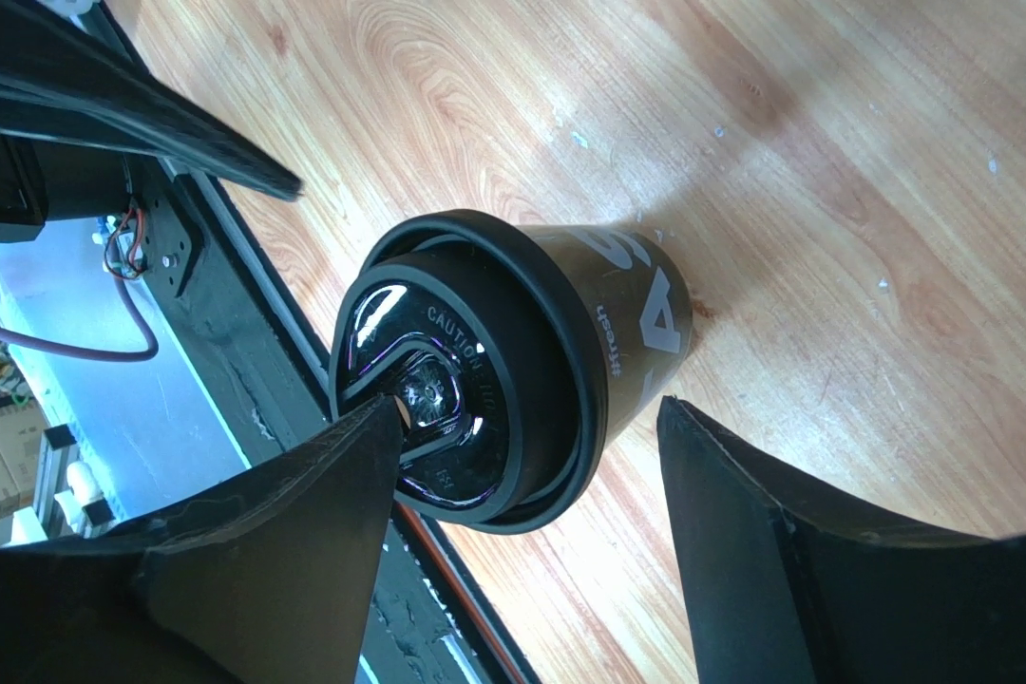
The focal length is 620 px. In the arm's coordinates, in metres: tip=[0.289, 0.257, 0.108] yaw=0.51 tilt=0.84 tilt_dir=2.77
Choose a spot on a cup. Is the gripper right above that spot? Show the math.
Cup: at (518, 326)
Where the gripper would land: (526, 410)
Offset right in the image ≈ 0.002 m
Offset up in the image ≈ 0.022 m
Image right, in the arm's axes = (cos(yaw), sin(yaw)) = (cos(0.51), sin(0.51)) = (0.873, 0.488)
Image up, in the arm's axes = (-sin(yaw), cos(yaw)) = (-0.488, 0.873)
Move = offset right × image right + offset up × image up = 0.002 × (0.873, 0.488) + 0.022 × (-0.488, 0.873) = (-0.009, 0.020) m
Goal = tip + move = (0.289, 0.257) + (-0.009, 0.020) = (0.280, 0.277) m
Distance to move = √((-0.009)² + 0.020²) = 0.022 m
Lined up (within 0.02 m)? 0.022 ≥ 0.02, so no
